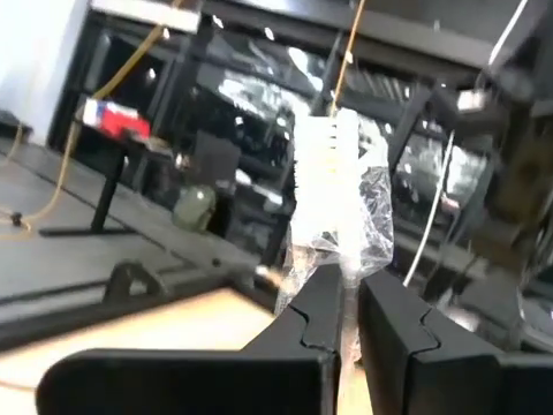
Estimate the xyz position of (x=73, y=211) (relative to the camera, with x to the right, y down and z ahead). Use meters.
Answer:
(-1.581, 0.033, 3.062)

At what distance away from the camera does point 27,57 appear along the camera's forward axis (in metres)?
4.483

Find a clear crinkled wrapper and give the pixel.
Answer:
(377,210)

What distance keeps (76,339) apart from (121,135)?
2147 mm

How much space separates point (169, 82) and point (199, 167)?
230.7 centimetres

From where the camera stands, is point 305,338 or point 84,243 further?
point 84,243

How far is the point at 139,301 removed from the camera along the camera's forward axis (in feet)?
1.482

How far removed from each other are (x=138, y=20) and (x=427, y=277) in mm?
4519

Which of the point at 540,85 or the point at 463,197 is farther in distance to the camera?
the point at 463,197

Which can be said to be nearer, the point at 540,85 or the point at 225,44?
the point at 540,85

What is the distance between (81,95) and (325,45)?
3.048m

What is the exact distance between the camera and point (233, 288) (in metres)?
0.609

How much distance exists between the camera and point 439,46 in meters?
2.890

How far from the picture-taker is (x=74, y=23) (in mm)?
4584

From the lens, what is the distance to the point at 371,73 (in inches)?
130.59

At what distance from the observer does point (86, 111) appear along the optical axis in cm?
239.9

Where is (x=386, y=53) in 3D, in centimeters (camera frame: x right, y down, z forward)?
(95.5, -133.1, 315.1)

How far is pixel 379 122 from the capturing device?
3.287m
